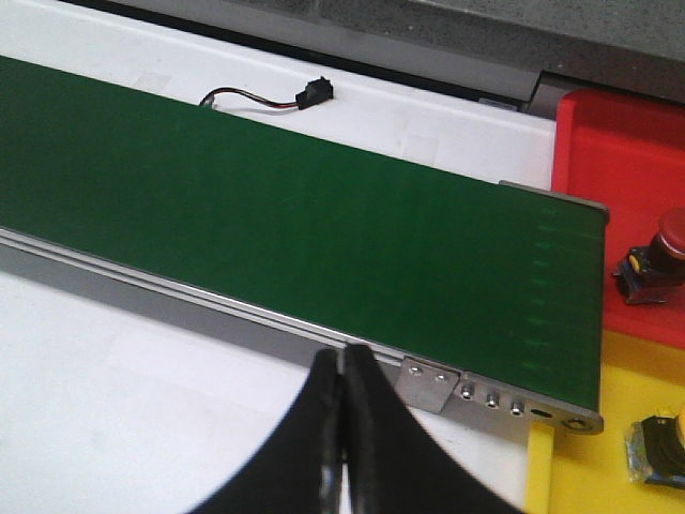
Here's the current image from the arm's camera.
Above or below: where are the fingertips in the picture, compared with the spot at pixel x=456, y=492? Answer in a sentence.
In the picture, the fingertips are above the spot at pixel x=456, y=492.
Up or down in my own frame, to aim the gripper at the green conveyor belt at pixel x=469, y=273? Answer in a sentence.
In the gripper's frame, pointing straight at the green conveyor belt at pixel x=469, y=273 requires the gripper to move down.
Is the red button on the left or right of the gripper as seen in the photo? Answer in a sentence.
In this image, the red button sits on the gripper's right.
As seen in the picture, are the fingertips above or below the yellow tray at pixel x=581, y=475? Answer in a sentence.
In the picture, the fingertips are above the yellow tray at pixel x=581, y=475.
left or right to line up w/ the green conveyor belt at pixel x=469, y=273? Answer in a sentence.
The green conveyor belt lies to the gripper's right.
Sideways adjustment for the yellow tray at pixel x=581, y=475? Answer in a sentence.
Laterally, the yellow tray lies away from the gripper tips by 149 millimetres right.
